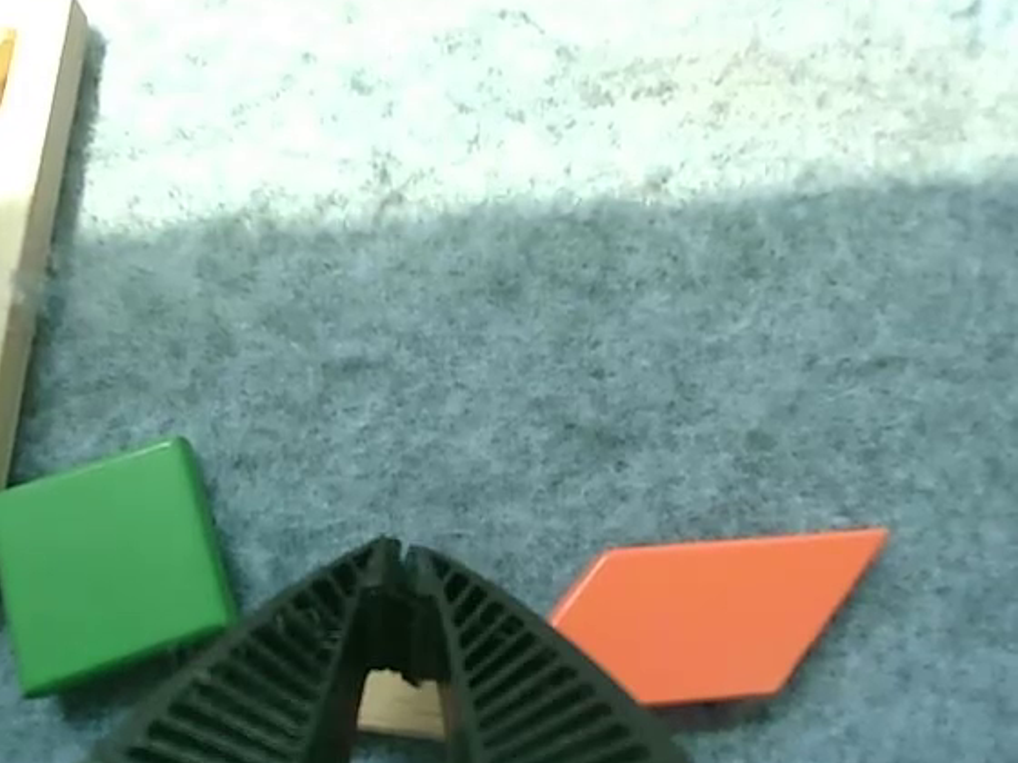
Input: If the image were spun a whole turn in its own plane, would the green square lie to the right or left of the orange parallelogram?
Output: left
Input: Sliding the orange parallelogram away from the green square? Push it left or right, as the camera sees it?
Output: right
